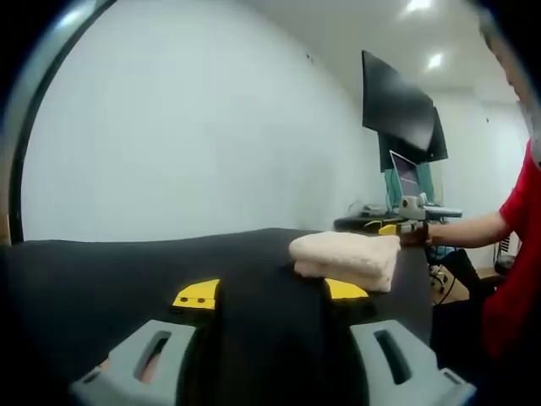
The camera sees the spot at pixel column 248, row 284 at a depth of 0.246 m.
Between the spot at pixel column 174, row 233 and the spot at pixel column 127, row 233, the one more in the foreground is the spot at pixel column 127, row 233.
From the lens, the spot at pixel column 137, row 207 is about 0.474 m away.
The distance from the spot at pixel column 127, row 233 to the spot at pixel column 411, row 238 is 0.886 m.
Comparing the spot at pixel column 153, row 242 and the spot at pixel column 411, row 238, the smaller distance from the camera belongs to the spot at pixel column 411, row 238.
